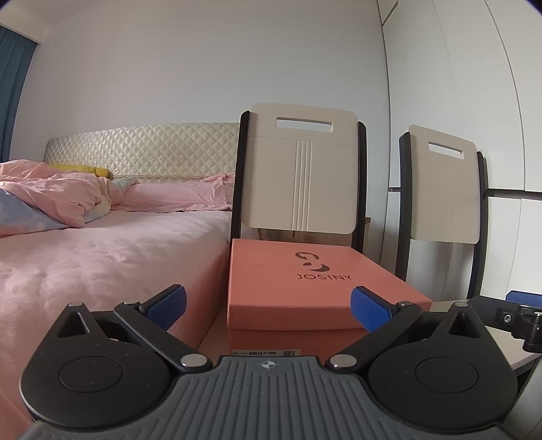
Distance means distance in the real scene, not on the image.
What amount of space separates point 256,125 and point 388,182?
3.683 ft

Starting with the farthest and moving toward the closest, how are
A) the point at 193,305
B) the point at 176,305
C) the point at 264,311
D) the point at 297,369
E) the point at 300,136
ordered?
the point at 300,136 > the point at 193,305 > the point at 264,311 > the point at 176,305 > the point at 297,369

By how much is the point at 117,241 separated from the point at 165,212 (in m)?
0.660

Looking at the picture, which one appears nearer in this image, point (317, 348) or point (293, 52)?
point (317, 348)

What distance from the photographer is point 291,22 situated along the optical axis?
131.3 centimetres

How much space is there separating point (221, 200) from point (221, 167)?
366mm

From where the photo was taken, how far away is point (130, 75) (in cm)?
137.9

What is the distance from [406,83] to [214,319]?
4.859 ft

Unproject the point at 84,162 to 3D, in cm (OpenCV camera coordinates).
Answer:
(-125.2, -44.2, 135.7)

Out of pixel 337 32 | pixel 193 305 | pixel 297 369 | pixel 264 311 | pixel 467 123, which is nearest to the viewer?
pixel 297 369

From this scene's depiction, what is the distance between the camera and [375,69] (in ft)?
4.382

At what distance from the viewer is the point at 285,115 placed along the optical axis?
0.615 metres

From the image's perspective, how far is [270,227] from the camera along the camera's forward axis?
619 millimetres

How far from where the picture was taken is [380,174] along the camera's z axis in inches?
56.19

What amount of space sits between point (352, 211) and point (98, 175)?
1457mm

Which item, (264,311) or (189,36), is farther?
(189,36)

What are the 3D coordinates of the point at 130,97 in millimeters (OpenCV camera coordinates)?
(-951, -893, 1395)

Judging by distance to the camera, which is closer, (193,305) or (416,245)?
(193,305)

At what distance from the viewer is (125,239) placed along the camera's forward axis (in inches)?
14.71

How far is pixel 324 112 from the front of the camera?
2.009 feet

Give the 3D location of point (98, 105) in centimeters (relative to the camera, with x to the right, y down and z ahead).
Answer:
(-125.6, -89.6, 140.2)

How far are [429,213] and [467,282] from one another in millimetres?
355

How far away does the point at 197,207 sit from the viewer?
1.014 meters
